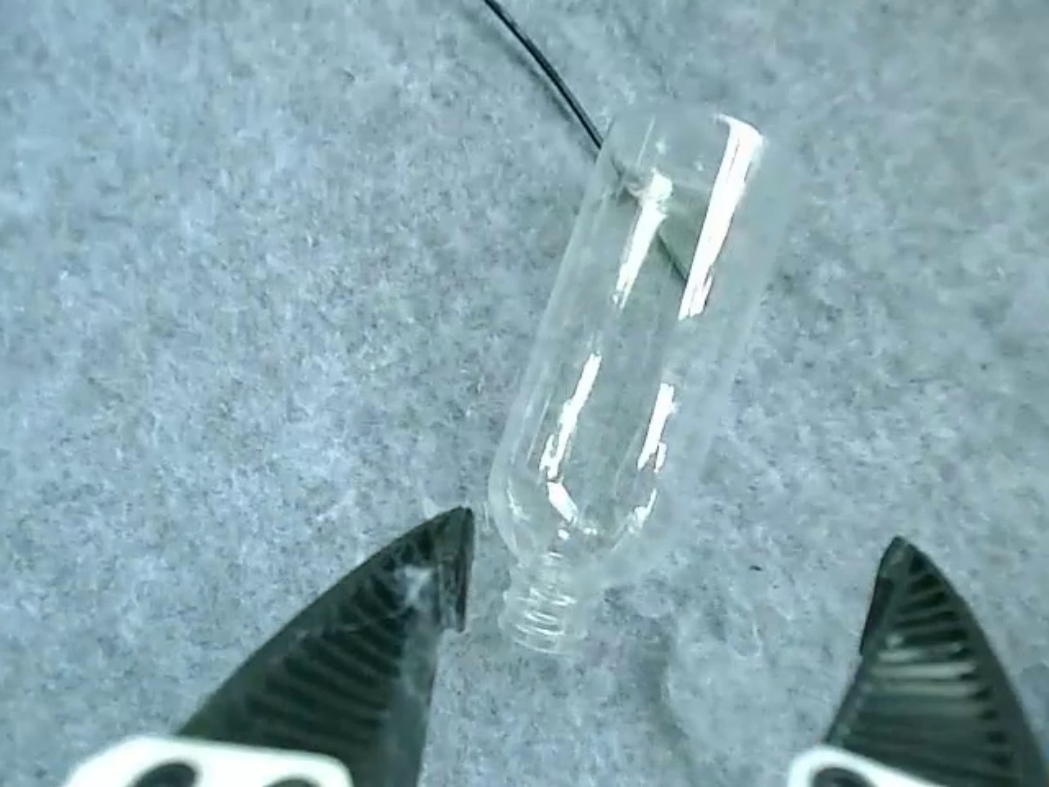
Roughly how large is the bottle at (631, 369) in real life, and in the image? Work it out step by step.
Physical size ≈ 13.5 cm
Edges: (546, 651), (709, 112)
Size in pixels = sqrt((709 - 546)^2 + (651 - 112)^2) = 563 px
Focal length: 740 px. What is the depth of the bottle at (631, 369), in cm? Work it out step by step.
Distance = focal length * physical size / size in pixels = 740 * 13.5 / 563 = 17.7 cm
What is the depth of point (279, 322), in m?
0.183
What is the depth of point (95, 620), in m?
0.179
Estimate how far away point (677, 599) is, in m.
0.173
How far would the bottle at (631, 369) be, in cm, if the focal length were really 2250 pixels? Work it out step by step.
Distance = focal length * physical size / size in pixels = 2250 * 13.5 / 563 = 54.0 cm
